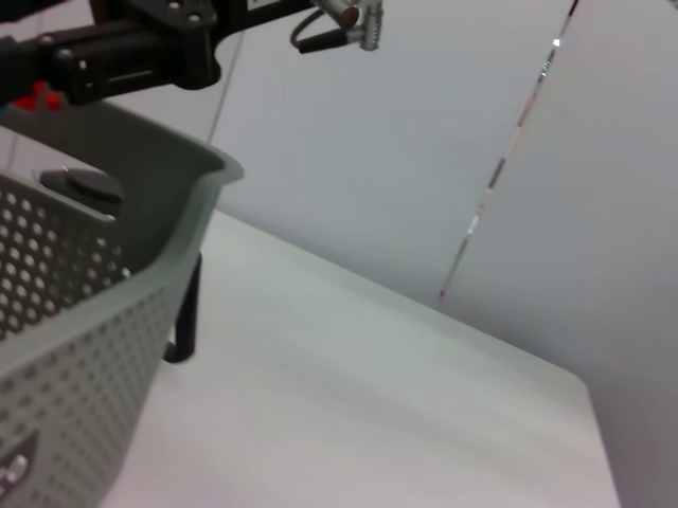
[INFO] measured depth of the surface at [394, 280]: 89.7 cm
[INFO] measured depth of the surface at [31, 236]: 37.5 cm
[INFO] measured depth of the surface at [663, 290]: 81.6 cm
[INFO] measured depth of the surface at [538, 77]: 79.5 cm
[INFO] measured depth of the surface at [214, 254]: 74.5 cm
[INFO] measured depth of the surface at [130, 315]: 25.4 cm
